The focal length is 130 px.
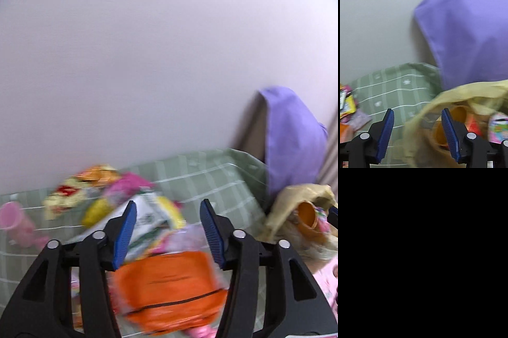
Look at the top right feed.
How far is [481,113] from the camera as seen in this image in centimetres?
19.3

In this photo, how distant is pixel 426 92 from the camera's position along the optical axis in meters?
0.357

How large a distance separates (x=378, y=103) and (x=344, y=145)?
282 millimetres

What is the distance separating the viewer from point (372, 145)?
0.221 feet

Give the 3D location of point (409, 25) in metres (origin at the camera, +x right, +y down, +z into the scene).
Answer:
(-0.041, -0.166, 0.334)

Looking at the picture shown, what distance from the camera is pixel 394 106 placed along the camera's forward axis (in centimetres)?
32.2

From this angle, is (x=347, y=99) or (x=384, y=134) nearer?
(x=384, y=134)

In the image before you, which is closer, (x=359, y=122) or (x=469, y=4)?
(x=469, y=4)

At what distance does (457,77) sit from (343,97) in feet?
1.070

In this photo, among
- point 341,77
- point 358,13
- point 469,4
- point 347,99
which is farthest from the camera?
point 341,77

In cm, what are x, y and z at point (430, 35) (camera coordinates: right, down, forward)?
(1.7, -12.0, 30.2)

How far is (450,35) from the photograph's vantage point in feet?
0.933

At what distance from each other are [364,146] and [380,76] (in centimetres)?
34.3

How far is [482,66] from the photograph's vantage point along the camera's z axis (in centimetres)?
26.7

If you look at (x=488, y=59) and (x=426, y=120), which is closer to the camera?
(x=426, y=120)

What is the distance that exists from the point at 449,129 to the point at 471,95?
4.02 inches

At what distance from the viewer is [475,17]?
24.5cm

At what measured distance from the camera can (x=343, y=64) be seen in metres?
0.367

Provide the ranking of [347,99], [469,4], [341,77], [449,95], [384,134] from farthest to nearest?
1. [341,77]
2. [347,99]
3. [469,4]
4. [449,95]
5. [384,134]

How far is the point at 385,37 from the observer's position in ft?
1.124

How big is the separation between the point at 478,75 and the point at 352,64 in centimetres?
38.4

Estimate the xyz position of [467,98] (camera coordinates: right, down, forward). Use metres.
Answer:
(0.065, 0.023, 0.182)

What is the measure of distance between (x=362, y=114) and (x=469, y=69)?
0.317 m
